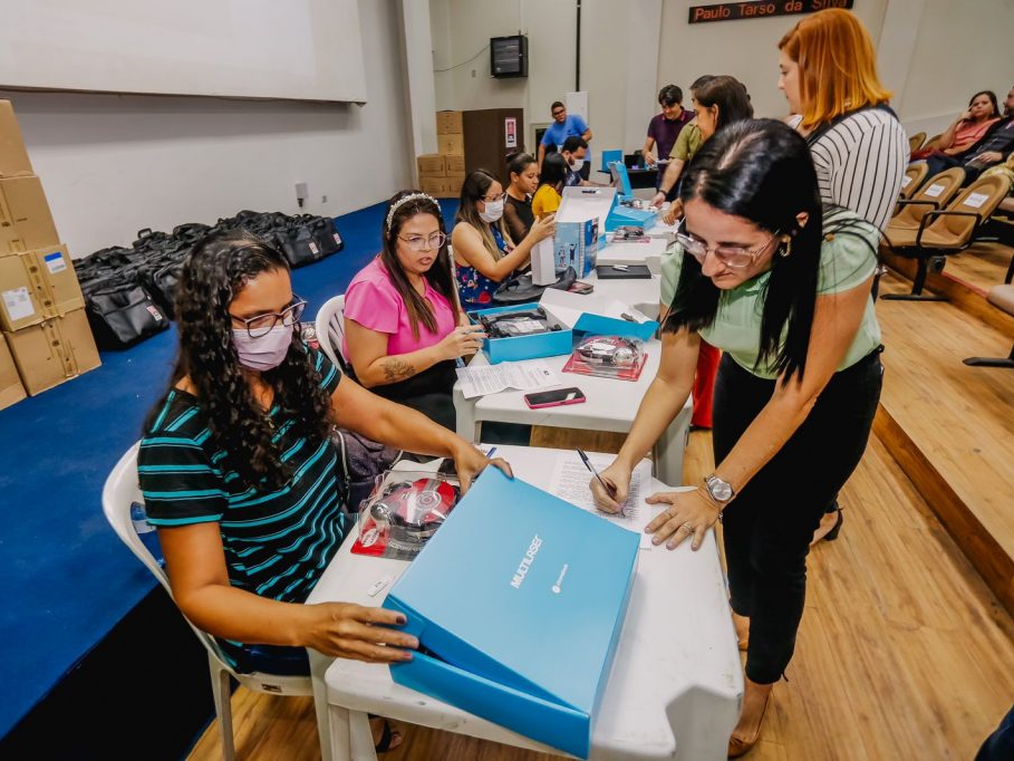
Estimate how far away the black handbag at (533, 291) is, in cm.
251.0
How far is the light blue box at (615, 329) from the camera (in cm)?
188.6
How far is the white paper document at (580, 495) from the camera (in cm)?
118.3
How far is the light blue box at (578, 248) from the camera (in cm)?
258.0
